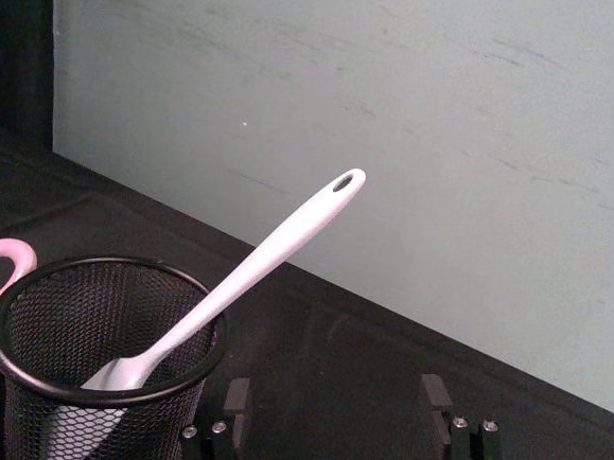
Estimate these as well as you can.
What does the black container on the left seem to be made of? Metal wire mesh
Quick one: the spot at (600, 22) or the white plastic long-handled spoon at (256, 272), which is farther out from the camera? the spot at (600, 22)
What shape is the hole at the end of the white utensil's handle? An elongated oval
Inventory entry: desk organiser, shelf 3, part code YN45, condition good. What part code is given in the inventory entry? The part code given is YN45.
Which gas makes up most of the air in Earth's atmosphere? Nitrogen makes up most of the air in Earth's atmosphere.
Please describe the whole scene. A black mesh container stands on a dark cloth at the lower left, with a white long-handled utensil leaning in it and part of a curved pink object at the left edge. Behind it is a plain grey panel with some scuff marks. Two dark gripper fingers show at the bottom of the view.
